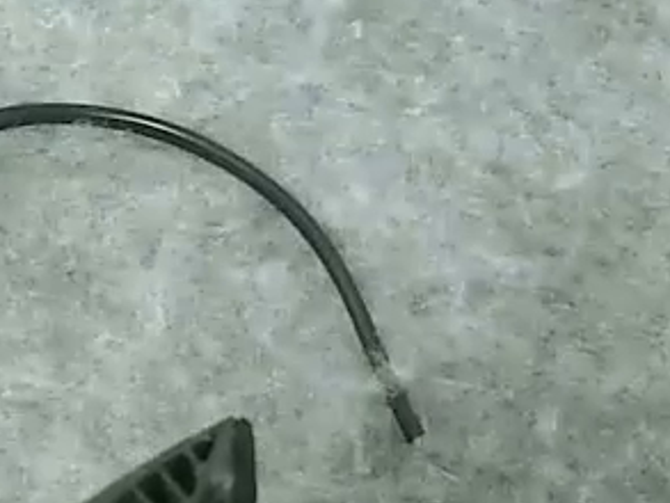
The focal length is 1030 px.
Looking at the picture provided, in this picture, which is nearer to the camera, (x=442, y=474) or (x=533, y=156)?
(x=442, y=474)

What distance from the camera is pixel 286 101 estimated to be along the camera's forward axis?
223 mm

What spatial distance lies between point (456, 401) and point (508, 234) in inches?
1.54

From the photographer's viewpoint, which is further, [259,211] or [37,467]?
[259,211]

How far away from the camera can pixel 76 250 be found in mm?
204

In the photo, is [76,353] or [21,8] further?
[21,8]

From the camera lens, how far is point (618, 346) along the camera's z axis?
20.8cm

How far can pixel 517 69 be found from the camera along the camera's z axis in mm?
234

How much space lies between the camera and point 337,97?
0.738 feet

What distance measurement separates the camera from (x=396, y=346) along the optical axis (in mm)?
203

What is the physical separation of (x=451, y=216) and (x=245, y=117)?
0.159ft

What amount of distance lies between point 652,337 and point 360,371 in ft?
0.20

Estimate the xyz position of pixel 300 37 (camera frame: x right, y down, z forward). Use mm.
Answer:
(-8, -47, 230)

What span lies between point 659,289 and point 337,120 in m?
0.08

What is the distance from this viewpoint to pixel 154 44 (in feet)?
0.74

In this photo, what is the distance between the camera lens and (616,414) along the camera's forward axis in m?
0.20

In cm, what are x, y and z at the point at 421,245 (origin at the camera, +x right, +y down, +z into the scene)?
(1.8, -0.1, 21.3)

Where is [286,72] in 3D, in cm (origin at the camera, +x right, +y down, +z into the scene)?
(-1.0, -3.9, 22.6)

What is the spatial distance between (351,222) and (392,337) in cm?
2.6

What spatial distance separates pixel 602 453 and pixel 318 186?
0.257ft

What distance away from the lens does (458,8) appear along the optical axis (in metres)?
0.24
